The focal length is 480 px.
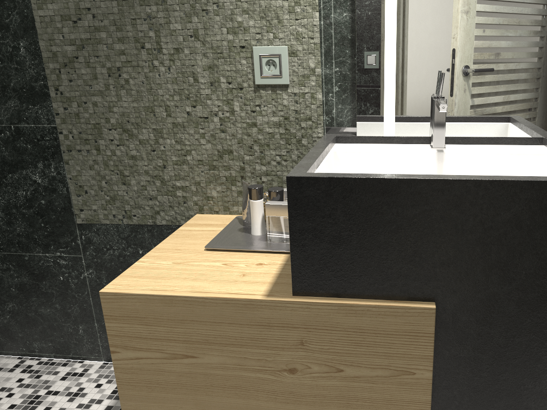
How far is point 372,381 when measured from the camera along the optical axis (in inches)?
49.0

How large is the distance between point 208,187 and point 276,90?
0.47 meters

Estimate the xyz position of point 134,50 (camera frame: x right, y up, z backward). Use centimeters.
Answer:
(-49, 56, -181)

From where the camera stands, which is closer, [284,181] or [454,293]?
[454,293]

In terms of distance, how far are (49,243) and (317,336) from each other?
4.64 feet

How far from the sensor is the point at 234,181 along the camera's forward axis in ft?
6.13

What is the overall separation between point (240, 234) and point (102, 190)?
26.3 inches

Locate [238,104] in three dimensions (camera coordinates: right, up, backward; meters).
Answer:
(-0.12, 0.37, -1.77)

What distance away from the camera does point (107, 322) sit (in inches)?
54.8

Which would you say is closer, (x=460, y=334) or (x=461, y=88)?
(x=460, y=334)

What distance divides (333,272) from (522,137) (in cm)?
85

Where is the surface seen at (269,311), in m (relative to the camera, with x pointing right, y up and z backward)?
(-0.01, -0.28, -1.25)

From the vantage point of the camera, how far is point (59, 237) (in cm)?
215

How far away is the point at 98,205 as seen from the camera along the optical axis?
6.73 ft

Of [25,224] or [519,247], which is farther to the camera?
[25,224]

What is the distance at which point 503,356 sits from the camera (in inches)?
45.4

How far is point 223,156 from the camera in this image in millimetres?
1844

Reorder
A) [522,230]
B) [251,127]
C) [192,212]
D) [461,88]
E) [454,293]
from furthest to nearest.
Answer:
1. [192,212]
2. [251,127]
3. [461,88]
4. [454,293]
5. [522,230]

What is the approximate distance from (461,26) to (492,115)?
31cm

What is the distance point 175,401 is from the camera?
1.42m

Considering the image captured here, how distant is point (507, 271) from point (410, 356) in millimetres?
331

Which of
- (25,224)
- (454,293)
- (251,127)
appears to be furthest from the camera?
(25,224)

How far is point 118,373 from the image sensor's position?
1442 mm
